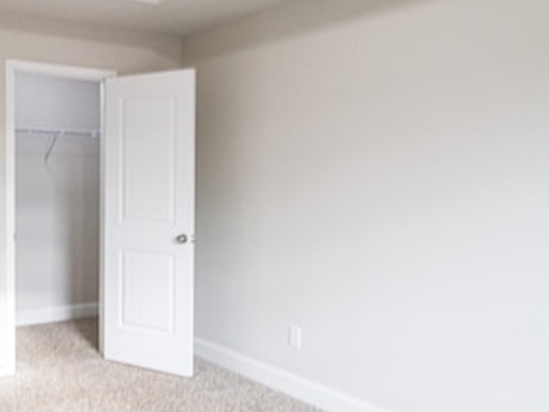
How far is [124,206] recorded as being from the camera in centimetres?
430

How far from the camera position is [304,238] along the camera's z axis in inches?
152

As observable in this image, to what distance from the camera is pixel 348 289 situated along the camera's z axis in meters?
3.63

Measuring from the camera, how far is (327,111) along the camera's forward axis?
12.4 ft

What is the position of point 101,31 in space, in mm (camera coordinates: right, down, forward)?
(-1204, -1207, 4330)

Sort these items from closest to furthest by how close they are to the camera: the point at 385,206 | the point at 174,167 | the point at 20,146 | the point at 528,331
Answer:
the point at 528,331, the point at 385,206, the point at 174,167, the point at 20,146

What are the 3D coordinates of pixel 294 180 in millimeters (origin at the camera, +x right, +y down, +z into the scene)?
(99, -144, 3934)

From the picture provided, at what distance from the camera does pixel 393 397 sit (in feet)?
11.2

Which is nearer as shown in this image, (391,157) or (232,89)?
(391,157)

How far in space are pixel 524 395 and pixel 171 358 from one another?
212cm

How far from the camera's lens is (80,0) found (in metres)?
3.72

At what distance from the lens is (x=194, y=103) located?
4.24 m

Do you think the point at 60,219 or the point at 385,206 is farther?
the point at 60,219

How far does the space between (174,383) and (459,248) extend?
1.90 meters

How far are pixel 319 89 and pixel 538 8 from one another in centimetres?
120

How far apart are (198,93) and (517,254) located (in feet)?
8.35

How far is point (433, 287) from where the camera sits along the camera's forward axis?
10.7ft

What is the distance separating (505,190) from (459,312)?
595 mm

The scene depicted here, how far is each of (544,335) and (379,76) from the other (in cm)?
147

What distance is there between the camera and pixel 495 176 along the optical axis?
120 inches

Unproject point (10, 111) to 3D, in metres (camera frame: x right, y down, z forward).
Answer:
(-1.68, -0.61, 3.84)

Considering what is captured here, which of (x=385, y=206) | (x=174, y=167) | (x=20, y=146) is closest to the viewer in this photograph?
(x=385, y=206)

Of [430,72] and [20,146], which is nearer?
[430,72]
